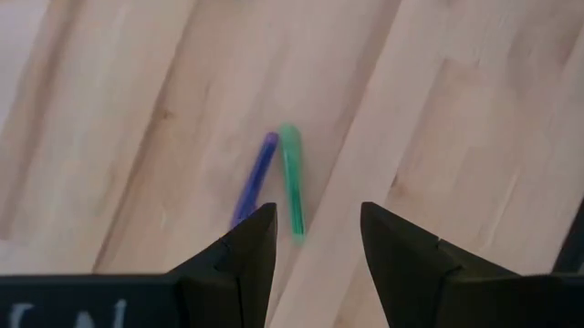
Looking at this image, would you say the purple marker at (254,178) sits within 0.2 m of the gripper's fingertips in a direct line? Format: JSON
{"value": true}
Can you tell me which way the gripper should slide sideways to avoid the green marker at (292,182)? Format: JSON
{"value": "right"}
